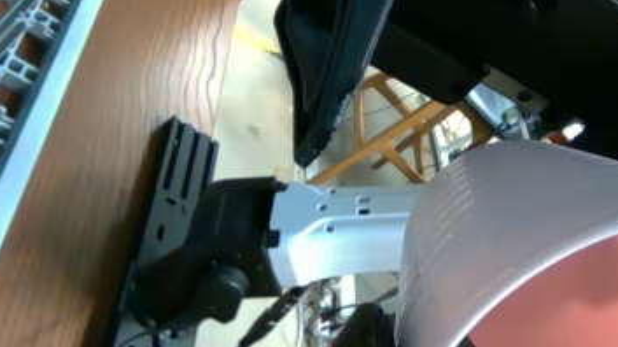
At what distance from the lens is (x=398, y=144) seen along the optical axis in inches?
98.10

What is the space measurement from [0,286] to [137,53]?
0.300 m

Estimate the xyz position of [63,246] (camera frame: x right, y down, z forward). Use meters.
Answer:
(-0.196, 0.058, 0.501)

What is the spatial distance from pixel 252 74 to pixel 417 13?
93.47 inches

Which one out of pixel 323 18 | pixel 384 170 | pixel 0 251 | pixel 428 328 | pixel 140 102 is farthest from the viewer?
pixel 384 170

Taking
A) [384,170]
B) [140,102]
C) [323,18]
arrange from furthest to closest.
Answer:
[384,170] → [140,102] → [323,18]

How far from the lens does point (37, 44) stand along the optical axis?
55.1cm

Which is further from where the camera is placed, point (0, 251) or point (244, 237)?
point (0, 251)

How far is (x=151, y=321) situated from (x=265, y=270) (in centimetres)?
12.6

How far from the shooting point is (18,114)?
498mm

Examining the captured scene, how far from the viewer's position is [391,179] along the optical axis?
2.542 meters

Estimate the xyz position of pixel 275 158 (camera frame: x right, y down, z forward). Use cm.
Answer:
(-12.6, -6.3, 237.5)

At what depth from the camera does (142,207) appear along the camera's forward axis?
0.570 m

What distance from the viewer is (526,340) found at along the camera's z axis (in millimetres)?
127

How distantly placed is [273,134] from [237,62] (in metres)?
0.348

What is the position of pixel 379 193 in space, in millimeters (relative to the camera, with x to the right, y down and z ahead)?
(53, 15, 425)

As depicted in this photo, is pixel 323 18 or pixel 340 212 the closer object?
pixel 323 18

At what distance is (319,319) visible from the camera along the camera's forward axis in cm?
209.7

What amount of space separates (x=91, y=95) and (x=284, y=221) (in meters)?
0.283

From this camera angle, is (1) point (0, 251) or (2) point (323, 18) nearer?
(2) point (323, 18)

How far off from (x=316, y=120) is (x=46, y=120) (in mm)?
438

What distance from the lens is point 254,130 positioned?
234.0 centimetres

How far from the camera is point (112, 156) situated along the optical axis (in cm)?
57.6
